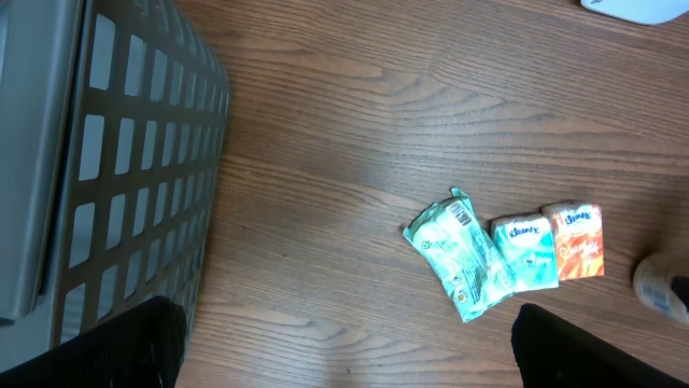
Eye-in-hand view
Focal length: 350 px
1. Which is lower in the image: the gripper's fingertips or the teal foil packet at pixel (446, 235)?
The gripper's fingertips are lower in the image.
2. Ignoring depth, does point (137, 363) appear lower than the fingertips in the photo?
Yes.
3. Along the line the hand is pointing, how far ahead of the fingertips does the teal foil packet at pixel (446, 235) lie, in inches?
Roughly 9.2 inches ahead of the tips.
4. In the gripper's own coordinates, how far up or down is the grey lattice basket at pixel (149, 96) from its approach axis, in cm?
Move the gripper 4.0 centimetres up.
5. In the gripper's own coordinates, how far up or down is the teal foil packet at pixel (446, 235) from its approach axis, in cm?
It's 12.2 centimetres down in the gripper's frame.
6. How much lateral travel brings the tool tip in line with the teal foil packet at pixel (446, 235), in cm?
Around 10.2 centimetres right.
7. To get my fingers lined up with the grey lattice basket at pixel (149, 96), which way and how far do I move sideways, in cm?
9.7 centimetres left or so.
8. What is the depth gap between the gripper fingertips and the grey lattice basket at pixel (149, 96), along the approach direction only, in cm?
10.5 centimetres more.
